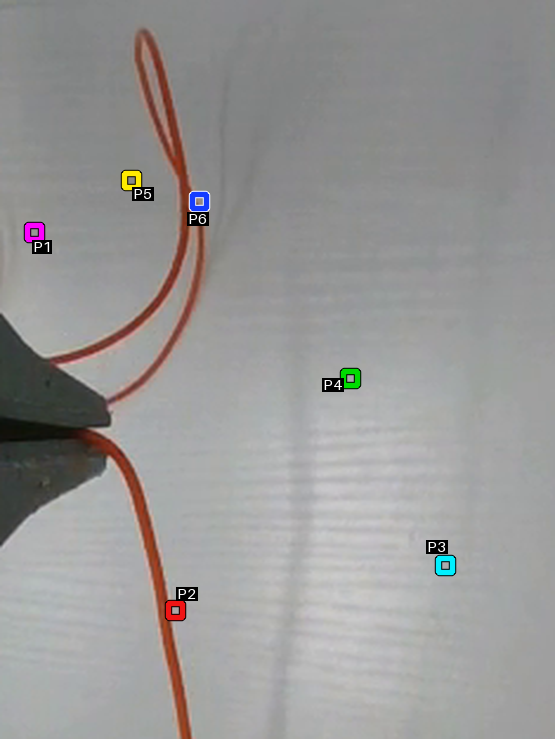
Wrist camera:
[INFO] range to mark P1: 27.2 centimeters
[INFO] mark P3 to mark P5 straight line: 14.1 centimeters
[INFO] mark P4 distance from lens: 26.2 centimeters
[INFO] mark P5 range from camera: 26.7 centimeters
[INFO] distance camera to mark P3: 26.2 centimeters
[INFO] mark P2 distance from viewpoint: 27.4 centimeters
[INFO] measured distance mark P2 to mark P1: 12.0 centimeters
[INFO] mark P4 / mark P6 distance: 6.5 centimeters
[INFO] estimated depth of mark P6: 26.5 centimeters
